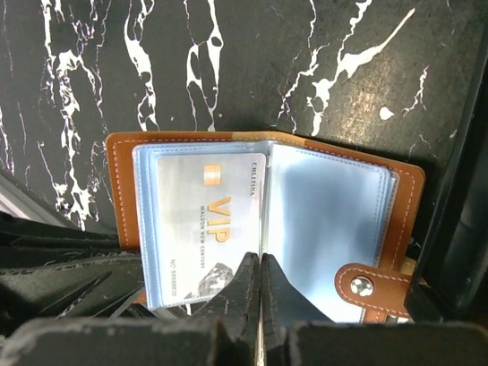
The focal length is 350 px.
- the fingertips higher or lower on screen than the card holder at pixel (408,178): Lower
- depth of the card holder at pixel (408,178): 15 cm
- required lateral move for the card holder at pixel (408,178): Right
